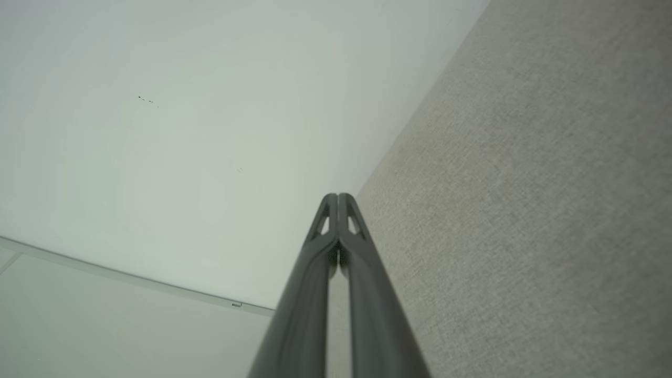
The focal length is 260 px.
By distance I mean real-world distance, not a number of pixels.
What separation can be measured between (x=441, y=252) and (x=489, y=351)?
0.077 meters

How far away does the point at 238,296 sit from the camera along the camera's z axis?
1.013m

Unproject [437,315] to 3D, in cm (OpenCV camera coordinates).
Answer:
(7.9, 10.1, 19.8)

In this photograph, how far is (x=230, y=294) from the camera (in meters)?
1.000

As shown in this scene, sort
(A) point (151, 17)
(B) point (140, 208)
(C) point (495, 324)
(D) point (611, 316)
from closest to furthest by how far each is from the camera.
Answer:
(D) point (611, 316) < (C) point (495, 324) < (A) point (151, 17) < (B) point (140, 208)

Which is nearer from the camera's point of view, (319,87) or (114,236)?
(319,87)

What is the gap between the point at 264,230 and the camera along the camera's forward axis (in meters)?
0.814

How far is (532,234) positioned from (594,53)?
12.7cm

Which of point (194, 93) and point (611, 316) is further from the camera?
point (194, 93)

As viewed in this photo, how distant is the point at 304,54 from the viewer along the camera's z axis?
54.1 centimetres

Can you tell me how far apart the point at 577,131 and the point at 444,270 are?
0.130 metres

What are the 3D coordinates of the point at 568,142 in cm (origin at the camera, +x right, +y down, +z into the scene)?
(14.6, -2.7, 15.6)

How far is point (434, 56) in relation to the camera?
0.542 meters

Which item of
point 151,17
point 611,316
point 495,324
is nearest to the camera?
point 611,316

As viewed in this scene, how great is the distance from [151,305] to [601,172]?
1228 millimetres

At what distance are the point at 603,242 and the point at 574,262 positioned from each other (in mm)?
17

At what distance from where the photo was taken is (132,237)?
83.3 cm

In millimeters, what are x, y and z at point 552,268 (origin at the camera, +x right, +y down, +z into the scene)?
(122, 46, 140)

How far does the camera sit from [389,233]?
0.304m

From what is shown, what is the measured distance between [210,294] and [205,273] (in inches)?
5.39

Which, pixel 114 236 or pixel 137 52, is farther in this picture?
pixel 114 236

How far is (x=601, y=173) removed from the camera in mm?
134

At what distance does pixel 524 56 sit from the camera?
0.712 ft
